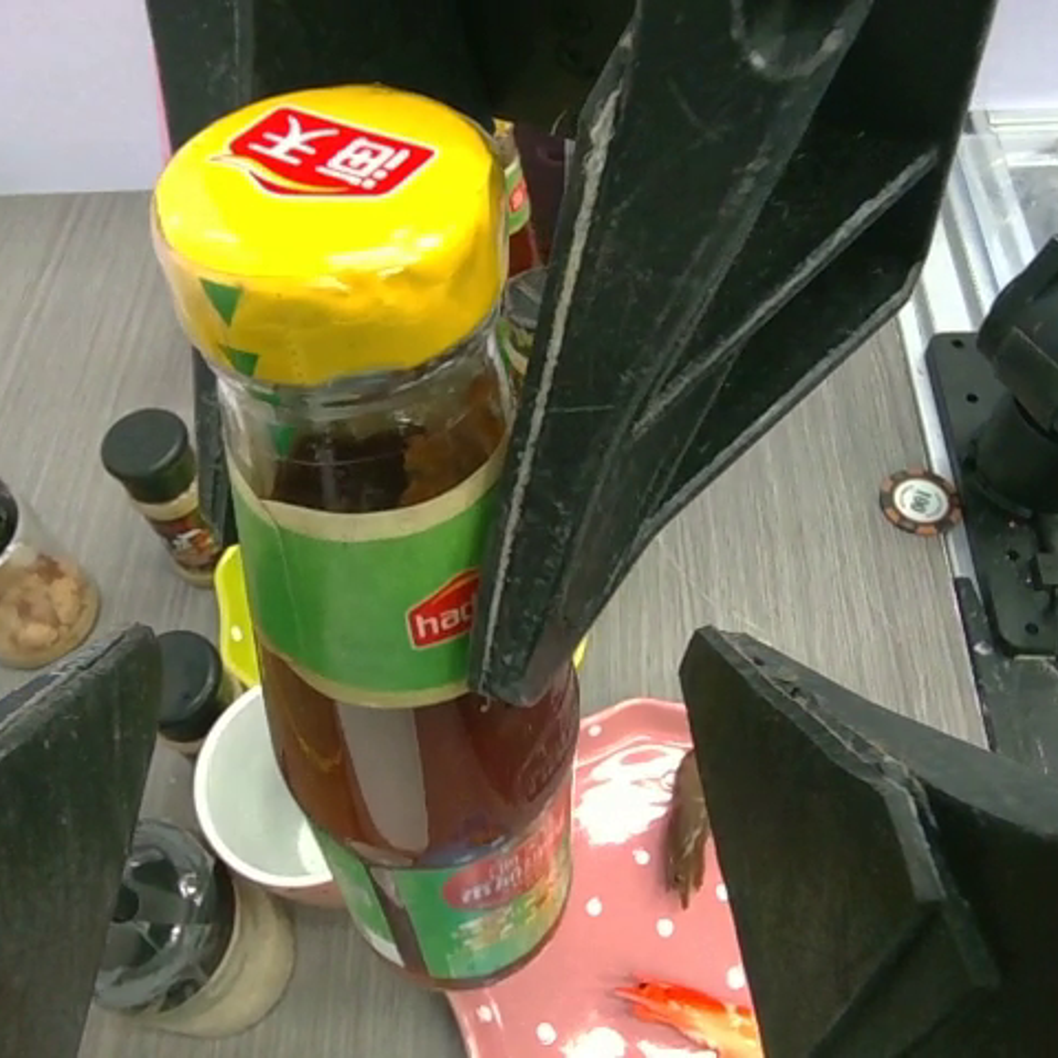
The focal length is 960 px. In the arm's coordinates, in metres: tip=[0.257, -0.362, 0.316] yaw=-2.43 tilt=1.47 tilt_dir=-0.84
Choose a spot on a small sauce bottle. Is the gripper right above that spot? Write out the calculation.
Small sauce bottle: at (148, 452)
Going straight down, the gripper lands at: (435, 649)
Error right in the picture ≈ -0.160 m
Error up in the picture ≈ 0.203 m
Picture right, in the arm's axes = (cos(yaw), sin(yaw)) = (cos(-2.43), sin(-2.43)) = (-0.757, -0.653)
Picture up, in the arm's axes = (-sin(yaw), cos(yaw)) = (0.653, -0.757)
Move = error right * picture right + error up * picture up = -0.160 * (-0.757, -0.653) + 0.203 * (0.653, -0.757) = (0.254, -0.049) m
New position = tip + move = (0.257, -0.362) + (0.254, -0.049) = (0.511, -0.411) m
Distance to move = sqrt(0.254^2 + (-0.049)^2) = 0.259 m
Lined up (within 0.02 m)? 0.259 >= 0.02, so no
